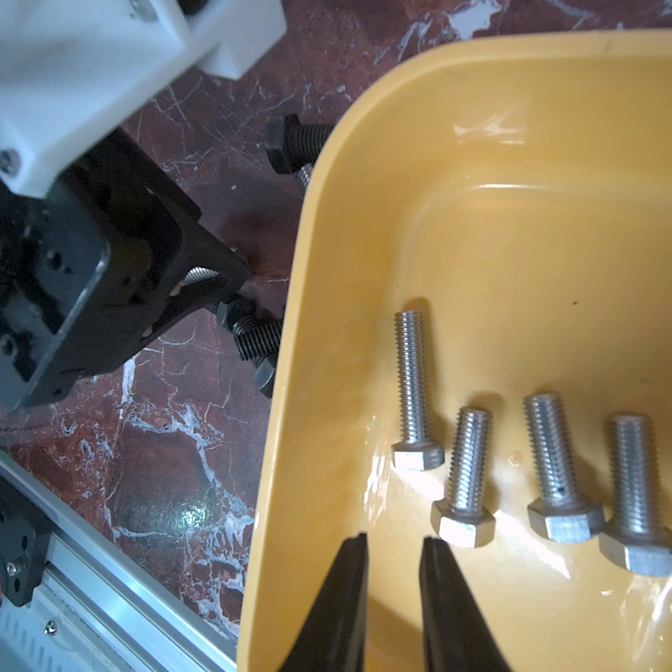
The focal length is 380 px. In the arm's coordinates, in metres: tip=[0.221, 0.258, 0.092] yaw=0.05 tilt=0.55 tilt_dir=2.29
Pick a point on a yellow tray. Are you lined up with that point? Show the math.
Yellow tray: pixel (648, 215)
Where the gripper would land: (451, 461)
Offset right in the picture ≈ 0.071 m
Offset up in the picture ≈ 0.093 m
Picture right, in the arm's axes = (cos(yaw), sin(yaw)) = (cos(0.05), sin(0.05)) = (0.999, 0.050)
Picture up, in the arm's axes = (-sin(yaw), cos(yaw)) = (-0.050, 0.999)
Move = offset right × picture right + offset up × picture up = 0.071 × (0.999, 0.050) + 0.093 × (-0.050, 0.999) = (0.066, 0.096) m
Target = tip + move = (0.221, 0.258) + (0.066, 0.096) = (0.287, 0.354) m
Length of the move = √(0.066² + 0.096²) = 0.116 m
Lined up (within 0.02 m)? 0.116 ≥ 0.02, so no
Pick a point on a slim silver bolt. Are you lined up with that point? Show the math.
Slim silver bolt: pixel (417, 453)
Where the gripper would land: (451, 461)
Offset right in the picture ≈ -0.013 m
Offset up in the picture ≈ 0.004 m
Picture right, in the arm's axes = (cos(yaw), sin(yaw)) = (cos(0.05), sin(0.05)) = (0.999, 0.050)
Picture up, in the arm's axes = (-sin(yaw), cos(yaw)) = (-0.050, 0.999)
Move = offset right × picture right + offset up × picture up = -0.013 × (0.999, 0.050) + 0.004 × (-0.050, 0.999) = (-0.013, 0.003) m
Target = tip + move = (0.221, 0.258) + (-0.013, 0.003) = (0.208, 0.261) m
Length of the move = √((-0.013)² + 0.003²) = 0.013 m
Lined up (within 0.02 m)? 0.013 < 0.02, so yes
